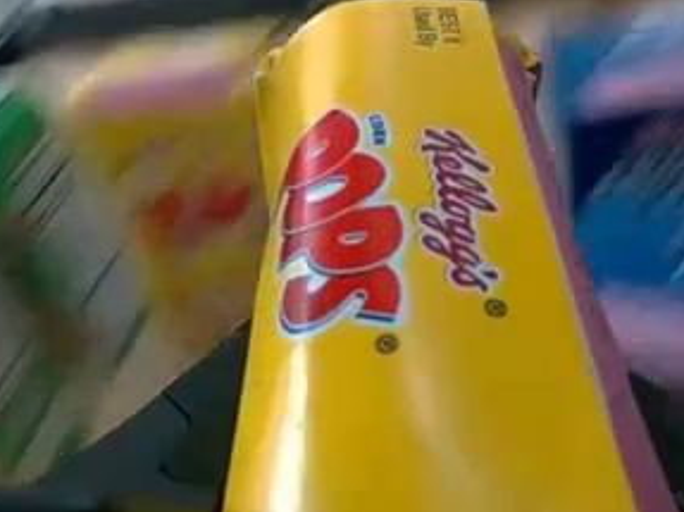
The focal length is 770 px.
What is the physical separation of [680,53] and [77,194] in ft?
0.72

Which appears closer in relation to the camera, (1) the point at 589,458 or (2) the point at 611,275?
(1) the point at 589,458

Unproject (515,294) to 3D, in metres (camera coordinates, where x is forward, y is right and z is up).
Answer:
(0.075, 0.017, -0.004)

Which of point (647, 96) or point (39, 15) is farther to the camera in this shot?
point (39, 15)

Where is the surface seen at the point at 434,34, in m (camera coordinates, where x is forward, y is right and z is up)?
(0.102, 0.012, 0.030)

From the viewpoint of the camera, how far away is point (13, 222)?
0.883 ft

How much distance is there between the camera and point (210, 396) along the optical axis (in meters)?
0.07

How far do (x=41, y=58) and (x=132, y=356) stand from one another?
17.94 inches

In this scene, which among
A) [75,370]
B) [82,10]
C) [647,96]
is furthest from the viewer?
[82,10]

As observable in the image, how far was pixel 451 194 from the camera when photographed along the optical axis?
8.2cm

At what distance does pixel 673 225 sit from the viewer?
0.16 metres

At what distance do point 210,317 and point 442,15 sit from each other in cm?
22.0

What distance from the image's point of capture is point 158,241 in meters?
0.28

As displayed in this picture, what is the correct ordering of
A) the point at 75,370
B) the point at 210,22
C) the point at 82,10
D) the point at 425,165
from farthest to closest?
the point at 82,10 > the point at 210,22 > the point at 75,370 > the point at 425,165

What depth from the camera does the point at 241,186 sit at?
0.26 metres

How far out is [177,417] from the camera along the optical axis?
0.228ft

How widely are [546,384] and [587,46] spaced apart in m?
0.17

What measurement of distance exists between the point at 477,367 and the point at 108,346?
0.931ft

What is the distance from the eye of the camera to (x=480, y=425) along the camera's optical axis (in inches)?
2.51

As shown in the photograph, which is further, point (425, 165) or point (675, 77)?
point (675, 77)

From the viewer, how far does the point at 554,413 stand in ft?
0.21

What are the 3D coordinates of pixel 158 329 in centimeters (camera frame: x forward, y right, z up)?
(35.1, -8.3, -3.3)
